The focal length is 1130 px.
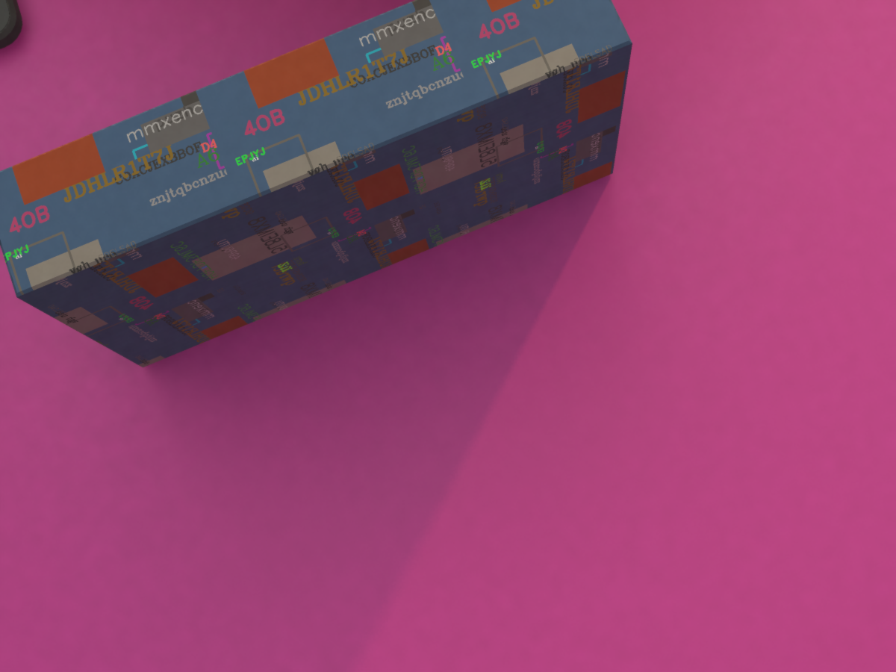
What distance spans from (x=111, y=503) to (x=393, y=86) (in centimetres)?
18.0

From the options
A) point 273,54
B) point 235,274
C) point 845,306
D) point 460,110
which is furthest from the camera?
point 273,54

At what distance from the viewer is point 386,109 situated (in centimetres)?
30.4

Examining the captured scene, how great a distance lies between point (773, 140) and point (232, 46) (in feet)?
0.656

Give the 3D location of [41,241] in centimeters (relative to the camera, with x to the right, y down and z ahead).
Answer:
(-10.9, -2.5, 30.4)

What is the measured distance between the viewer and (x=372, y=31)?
0.309m

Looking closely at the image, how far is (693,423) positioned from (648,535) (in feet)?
0.131

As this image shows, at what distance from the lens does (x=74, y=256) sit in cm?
30.2

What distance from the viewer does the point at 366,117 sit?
0.996 ft

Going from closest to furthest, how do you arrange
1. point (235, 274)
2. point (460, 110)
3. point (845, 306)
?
point (460, 110), point (235, 274), point (845, 306)

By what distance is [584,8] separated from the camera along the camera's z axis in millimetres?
305

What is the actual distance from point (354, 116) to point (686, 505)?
0.167 meters

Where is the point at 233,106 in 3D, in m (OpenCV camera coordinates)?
(-0.058, -0.063, 0.308)

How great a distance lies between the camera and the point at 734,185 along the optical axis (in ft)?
1.287

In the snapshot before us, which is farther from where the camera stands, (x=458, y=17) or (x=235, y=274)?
(x=235, y=274)

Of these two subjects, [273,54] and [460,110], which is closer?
[460,110]

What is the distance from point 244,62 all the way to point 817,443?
24.5cm

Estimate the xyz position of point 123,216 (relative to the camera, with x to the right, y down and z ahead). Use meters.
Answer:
(-0.087, -0.032, 0.303)

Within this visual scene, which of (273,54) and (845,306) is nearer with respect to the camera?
(845,306)

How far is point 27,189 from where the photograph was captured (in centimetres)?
30.8

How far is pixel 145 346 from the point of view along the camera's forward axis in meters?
0.376

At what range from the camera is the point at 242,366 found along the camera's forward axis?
393 millimetres
